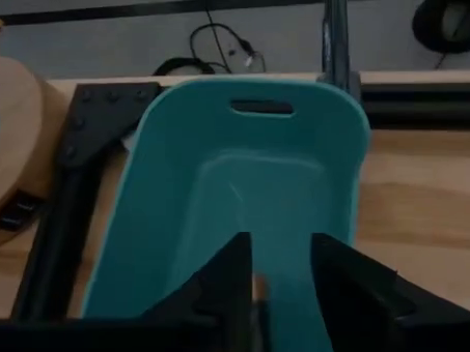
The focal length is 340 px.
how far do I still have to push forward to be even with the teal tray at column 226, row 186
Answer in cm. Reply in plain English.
Around 9 centimeters forward.
